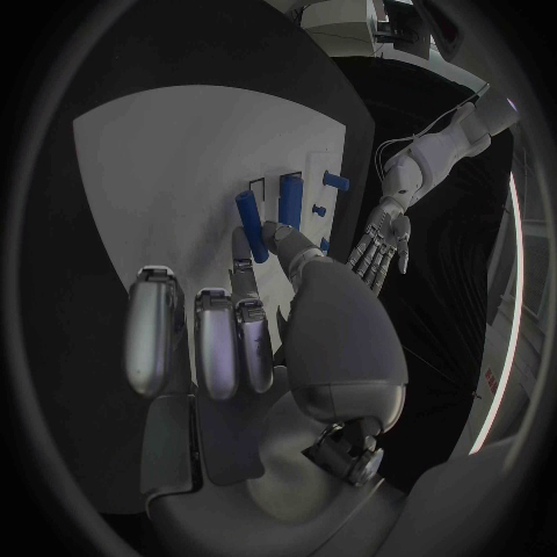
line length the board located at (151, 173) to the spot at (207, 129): 5.0 centimetres.
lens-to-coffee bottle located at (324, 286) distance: No coffee bottle in view.
